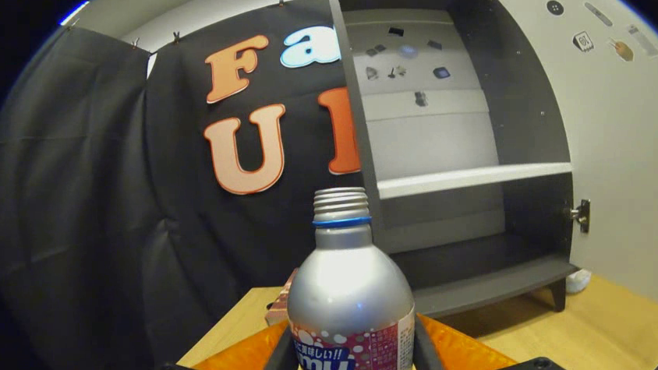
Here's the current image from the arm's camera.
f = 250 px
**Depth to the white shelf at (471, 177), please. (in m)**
Approximately 0.286 m.

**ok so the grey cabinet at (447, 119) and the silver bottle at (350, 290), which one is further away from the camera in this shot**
I'd go with the grey cabinet.

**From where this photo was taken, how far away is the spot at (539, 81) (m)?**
Depth: 0.305 m.

